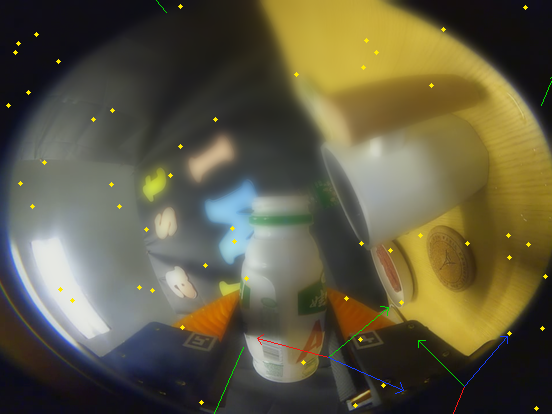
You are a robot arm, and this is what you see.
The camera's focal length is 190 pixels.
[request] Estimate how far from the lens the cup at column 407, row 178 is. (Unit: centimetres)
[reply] 7.0
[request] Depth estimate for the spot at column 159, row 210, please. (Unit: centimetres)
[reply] 102.9
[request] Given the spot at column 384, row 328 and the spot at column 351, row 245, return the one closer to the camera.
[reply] spot at column 384, row 328
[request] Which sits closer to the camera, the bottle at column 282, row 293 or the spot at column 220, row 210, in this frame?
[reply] bottle at column 282, row 293
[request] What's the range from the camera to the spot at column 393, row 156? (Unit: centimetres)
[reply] 7.1
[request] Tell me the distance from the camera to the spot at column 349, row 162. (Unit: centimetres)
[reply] 7.9
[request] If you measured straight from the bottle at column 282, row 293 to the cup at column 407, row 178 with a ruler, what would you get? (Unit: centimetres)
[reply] 8.9
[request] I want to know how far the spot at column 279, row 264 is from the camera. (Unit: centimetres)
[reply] 9.1
